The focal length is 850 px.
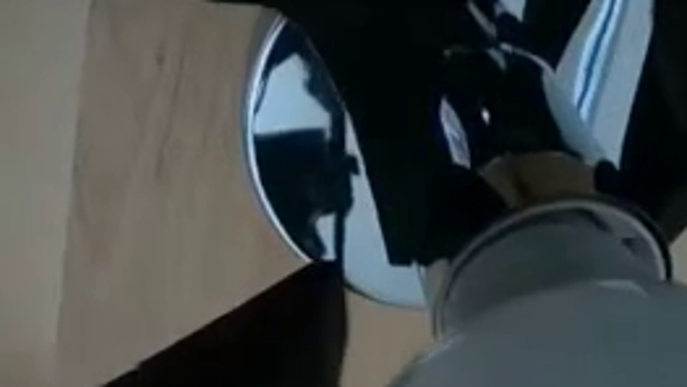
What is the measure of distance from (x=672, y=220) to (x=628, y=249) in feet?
0.087

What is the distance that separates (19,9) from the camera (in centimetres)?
18.3

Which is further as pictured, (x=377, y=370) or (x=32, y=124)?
(x=377, y=370)

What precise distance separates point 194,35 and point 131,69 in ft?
0.051

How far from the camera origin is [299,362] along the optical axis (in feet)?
0.281

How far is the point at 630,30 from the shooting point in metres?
0.180

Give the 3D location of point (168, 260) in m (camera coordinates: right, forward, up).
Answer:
(-0.041, 0.217, -0.016)

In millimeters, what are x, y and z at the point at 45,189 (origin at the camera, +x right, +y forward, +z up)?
(-65, 205, 1)

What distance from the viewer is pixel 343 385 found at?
243 mm

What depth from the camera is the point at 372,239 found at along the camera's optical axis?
0.665 feet

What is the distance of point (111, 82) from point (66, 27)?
1.4 centimetres

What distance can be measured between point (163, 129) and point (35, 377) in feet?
0.259

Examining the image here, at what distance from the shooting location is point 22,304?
8.70 inches

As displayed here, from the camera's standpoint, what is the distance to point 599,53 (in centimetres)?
18.2

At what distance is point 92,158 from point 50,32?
30mm

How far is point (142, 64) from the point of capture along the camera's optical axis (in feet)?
0.624

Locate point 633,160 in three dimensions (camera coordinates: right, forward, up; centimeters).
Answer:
(4.9, 13.8, 0.5)

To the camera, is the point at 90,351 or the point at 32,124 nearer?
the point at 32,124

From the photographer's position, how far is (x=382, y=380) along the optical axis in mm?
244

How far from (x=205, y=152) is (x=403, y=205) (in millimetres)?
100
